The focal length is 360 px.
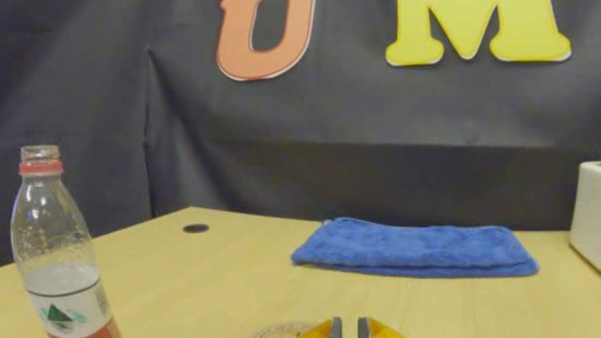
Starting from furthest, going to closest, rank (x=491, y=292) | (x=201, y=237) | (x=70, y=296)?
(x=201, y=237) → (x=491, y=292) → (x=70, y=296)

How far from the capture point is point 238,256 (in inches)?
22.72

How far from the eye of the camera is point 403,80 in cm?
67.8

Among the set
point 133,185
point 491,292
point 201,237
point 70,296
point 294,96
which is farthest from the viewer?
point 133,185

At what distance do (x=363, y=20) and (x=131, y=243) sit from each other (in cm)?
71.3

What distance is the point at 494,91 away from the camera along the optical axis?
57.6 cm

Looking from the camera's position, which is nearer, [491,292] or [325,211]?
[491,292]

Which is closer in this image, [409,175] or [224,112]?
[409,175]

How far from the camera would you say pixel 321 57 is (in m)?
0.770

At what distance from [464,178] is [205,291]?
50.8 cm

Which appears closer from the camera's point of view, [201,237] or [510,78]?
[510,78]

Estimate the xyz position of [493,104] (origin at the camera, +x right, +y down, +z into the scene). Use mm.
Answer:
(346, -140, 582)

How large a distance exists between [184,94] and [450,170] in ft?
2.338

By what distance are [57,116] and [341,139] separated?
885 millimetres

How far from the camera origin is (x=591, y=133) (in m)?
0.478

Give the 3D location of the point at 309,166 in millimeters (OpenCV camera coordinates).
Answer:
(21, -7, 812)

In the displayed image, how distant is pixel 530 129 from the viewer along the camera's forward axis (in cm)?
54.5

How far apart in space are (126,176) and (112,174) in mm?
46

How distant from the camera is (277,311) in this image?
0.380 m

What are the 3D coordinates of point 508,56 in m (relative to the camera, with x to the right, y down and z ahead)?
(0.367, -0.240, 0.547)

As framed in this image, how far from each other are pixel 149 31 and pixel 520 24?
0.943 metres

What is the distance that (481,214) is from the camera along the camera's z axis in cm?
63.5

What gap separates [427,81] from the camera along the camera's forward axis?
2.134ft
